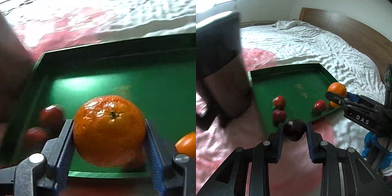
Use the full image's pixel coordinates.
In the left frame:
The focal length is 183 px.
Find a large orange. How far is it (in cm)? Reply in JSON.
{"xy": [109, 129], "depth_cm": 9.1}
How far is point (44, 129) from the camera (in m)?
0.216
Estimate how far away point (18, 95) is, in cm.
27.1
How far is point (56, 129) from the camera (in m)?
0.221
